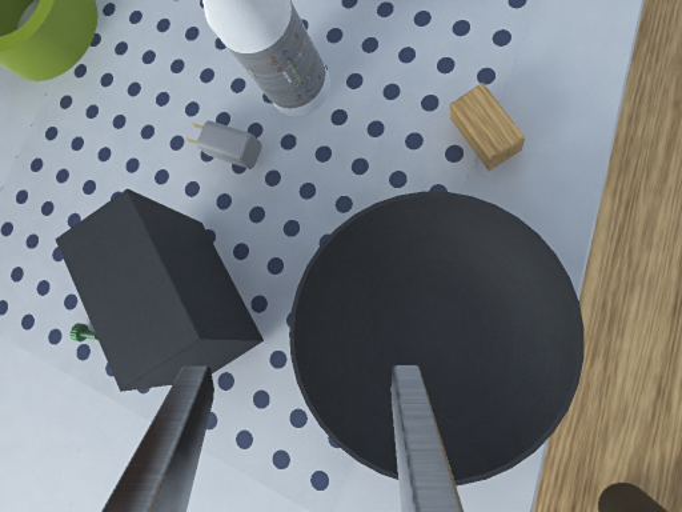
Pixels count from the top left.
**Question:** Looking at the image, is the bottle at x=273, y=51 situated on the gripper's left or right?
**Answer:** left

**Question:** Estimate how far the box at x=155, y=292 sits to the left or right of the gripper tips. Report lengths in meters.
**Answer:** 0.101 left

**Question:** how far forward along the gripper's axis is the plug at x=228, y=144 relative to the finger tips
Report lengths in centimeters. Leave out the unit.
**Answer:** 29.0

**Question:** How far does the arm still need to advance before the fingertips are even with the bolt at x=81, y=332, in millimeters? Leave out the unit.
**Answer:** 234

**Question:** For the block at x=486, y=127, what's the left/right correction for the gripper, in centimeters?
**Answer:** 10.5 right

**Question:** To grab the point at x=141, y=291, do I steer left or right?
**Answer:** left

